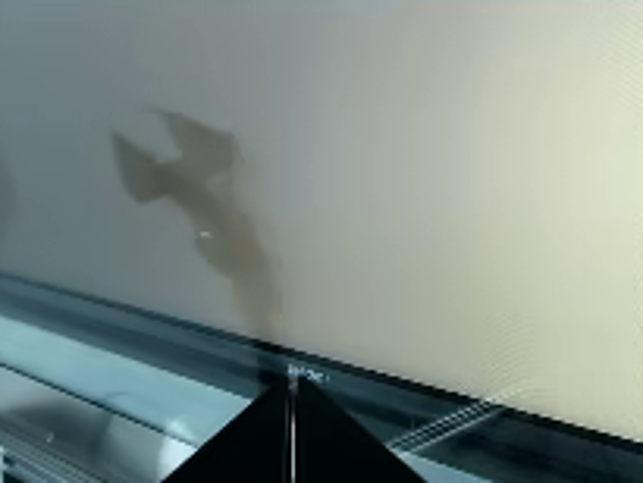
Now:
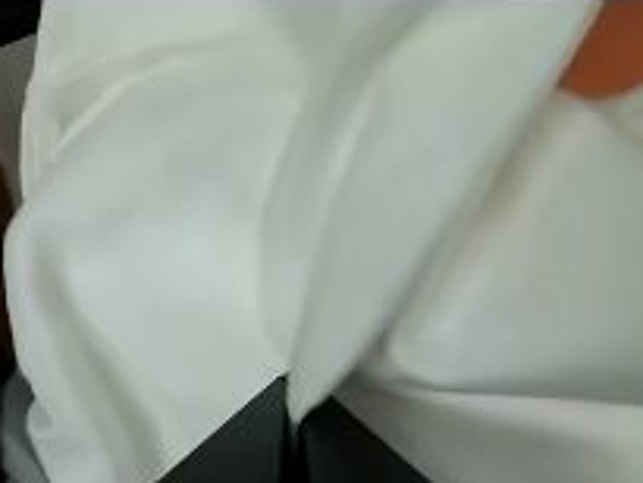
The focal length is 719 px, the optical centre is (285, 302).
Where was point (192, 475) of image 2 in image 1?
on the gripper
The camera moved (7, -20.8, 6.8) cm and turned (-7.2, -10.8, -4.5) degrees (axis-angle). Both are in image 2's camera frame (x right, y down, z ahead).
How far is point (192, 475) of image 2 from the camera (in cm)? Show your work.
Match in image 1: it moves with the camera, so can't triangulate
Estimated depth: about 13.8 cm
